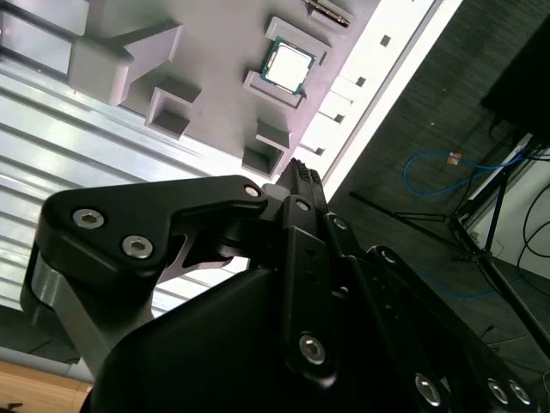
the point at (493, 86) z distance from camera ... 44.7 inches
viewer distance to the point at (259, 356) ... 2.6 inches
depth separation the point at (235, 58) to the point at (513, 317) ... 57.9 inches
more remote of the point at (293, 354) and the point at (76, 110) ... the point at (76, 110)
